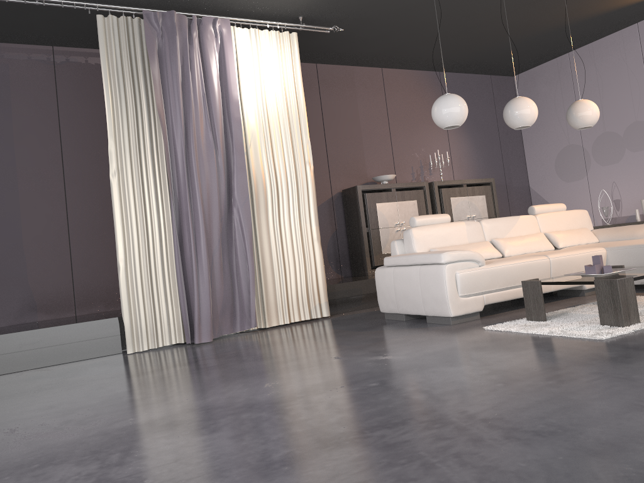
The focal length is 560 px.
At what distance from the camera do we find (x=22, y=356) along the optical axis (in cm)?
428

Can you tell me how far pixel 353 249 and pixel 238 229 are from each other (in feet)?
7.20

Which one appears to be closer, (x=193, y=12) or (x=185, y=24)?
(x=185, y=24)

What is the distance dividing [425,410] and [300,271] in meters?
3.28

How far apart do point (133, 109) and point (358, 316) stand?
272cm

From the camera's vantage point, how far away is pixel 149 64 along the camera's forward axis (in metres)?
4.88

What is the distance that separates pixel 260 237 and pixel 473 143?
426 cm

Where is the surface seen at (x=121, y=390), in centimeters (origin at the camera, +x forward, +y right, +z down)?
(310, -112, 98)

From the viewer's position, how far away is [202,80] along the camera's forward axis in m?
4.91

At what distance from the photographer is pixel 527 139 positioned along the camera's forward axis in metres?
8.51

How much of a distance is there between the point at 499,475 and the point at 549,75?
7.70 m

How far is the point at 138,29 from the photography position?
4.84 m

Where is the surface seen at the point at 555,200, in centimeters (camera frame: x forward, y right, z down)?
(816, 341, -19)

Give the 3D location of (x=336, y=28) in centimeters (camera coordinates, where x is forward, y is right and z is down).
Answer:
(599, 16, -199)

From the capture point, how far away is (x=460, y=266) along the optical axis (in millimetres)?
4099

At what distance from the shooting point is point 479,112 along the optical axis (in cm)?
824

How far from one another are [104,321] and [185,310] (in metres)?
0.66

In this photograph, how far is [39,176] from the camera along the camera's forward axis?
17.7 ft

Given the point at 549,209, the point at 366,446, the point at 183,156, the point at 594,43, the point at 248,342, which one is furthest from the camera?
the point at 594,43

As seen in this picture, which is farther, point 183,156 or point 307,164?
point 307,164

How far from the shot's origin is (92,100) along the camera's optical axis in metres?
5.71

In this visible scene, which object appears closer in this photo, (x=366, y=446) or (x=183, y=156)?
(x=366, y=446)

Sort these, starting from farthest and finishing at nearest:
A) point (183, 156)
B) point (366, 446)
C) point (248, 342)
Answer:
point (183, 156) > point (248, 342) > point (366, 446)
